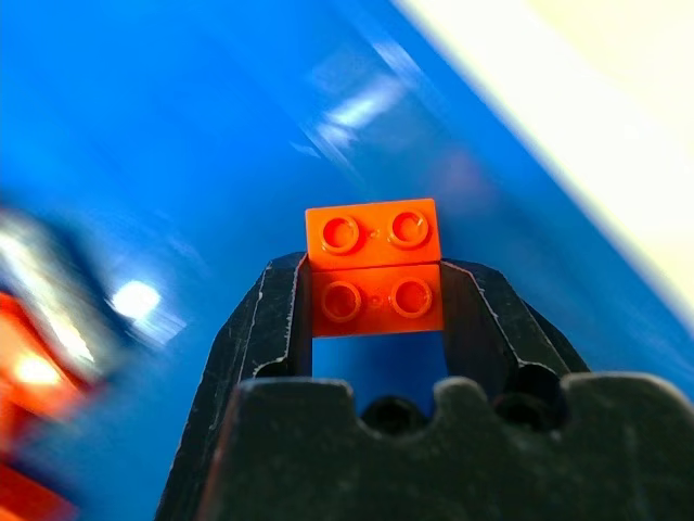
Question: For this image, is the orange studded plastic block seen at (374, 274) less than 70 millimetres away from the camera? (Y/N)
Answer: N

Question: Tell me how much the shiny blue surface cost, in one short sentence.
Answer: I can't tell its cost from the photo.

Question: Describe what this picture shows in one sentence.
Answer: A black gripper holds orange studded plastic bricks over a shiny blue surface, with blurry orange and silvery objects off to the left.

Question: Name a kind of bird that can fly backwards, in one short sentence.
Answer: A hummingbird can fly backwards.

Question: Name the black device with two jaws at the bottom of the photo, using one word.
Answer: Gripper

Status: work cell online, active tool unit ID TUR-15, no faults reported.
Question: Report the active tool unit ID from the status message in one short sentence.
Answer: The active tool unit ID is TUR-15.

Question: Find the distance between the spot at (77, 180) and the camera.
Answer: 130 millimetres

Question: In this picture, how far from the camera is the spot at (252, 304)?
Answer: 79 millimetres

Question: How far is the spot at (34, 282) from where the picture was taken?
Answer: 121 millimetres

